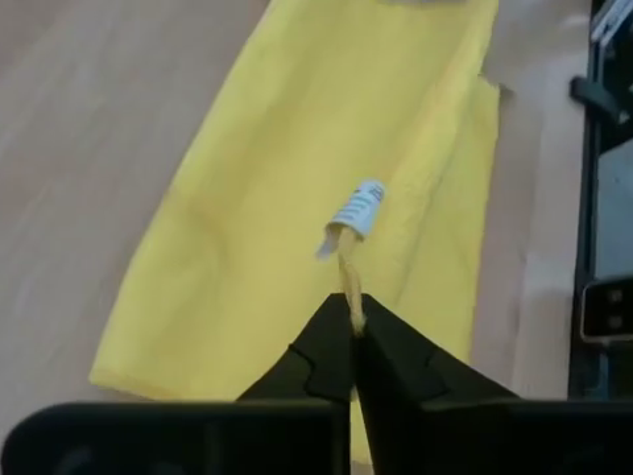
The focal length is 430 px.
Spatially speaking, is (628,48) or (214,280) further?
(628,48)

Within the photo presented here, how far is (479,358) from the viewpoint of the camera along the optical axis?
10.03 inches

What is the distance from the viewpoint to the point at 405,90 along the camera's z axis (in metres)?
0.305

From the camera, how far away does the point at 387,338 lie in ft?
0.257

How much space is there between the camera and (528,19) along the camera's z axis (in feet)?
1.314

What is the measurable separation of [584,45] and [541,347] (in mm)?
323

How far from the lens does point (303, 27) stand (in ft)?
0.953

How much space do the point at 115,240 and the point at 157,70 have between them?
0.104 metres

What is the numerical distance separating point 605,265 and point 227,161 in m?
0.291

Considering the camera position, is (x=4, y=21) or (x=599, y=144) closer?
(x=4, y=21)

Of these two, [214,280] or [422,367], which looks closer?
[422,367]

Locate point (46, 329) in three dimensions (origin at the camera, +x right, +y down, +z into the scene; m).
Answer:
(-0.116, 0.039, 0.180)

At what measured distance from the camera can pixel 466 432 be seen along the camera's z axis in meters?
0.045

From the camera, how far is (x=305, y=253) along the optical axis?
234 millimetres

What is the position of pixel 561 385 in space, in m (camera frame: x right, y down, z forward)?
(0.155, 0.094, 0.270)

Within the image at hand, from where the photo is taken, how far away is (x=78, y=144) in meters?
0.211

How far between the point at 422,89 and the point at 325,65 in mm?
77

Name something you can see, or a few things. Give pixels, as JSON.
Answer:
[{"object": "white tag", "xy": [360, 209]}]
